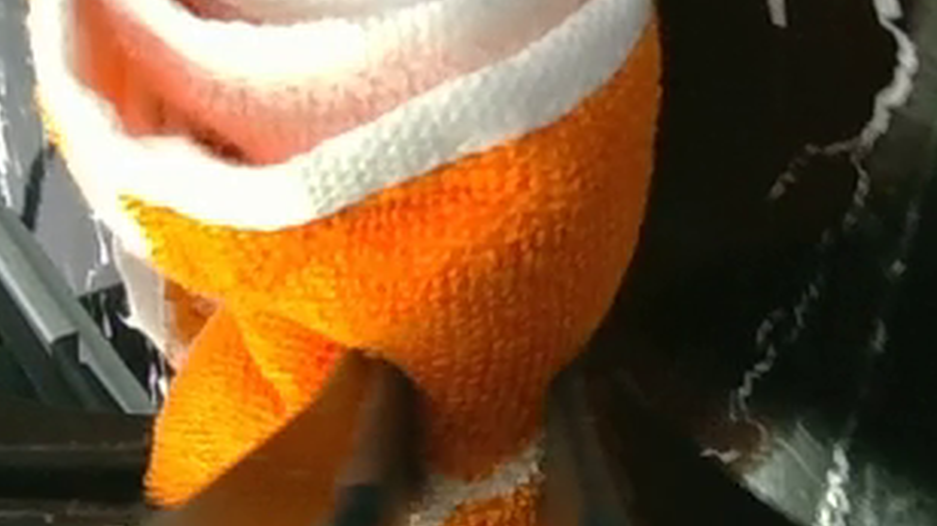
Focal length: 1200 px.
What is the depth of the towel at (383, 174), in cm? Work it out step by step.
Real span ≈ 5.7 cm
Edge pixels: (42, 93), (634, 234)
Apparent span = sqrt((634 - 42)^2 + (234 - 93)^2) = 609 px
Distance = focal length * real span / apparent span = 1200 * 5.7 / 609 = 11.2 cm
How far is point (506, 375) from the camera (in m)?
0.12
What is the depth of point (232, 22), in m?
0.12
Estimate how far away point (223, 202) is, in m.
0.10
